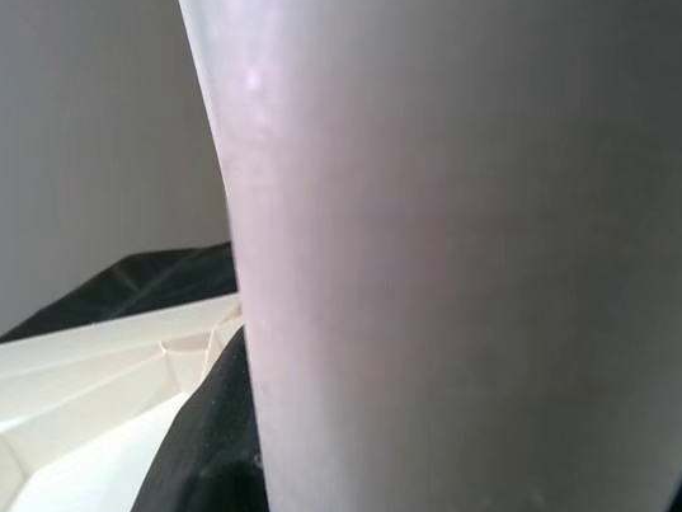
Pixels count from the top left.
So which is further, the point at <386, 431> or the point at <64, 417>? It would be the point at <64, 417>.
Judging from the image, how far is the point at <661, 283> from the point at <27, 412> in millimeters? 342 mm or so.
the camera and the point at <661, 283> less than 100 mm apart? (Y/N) Y
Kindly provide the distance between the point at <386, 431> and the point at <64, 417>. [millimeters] Around 300 mm, point to point.
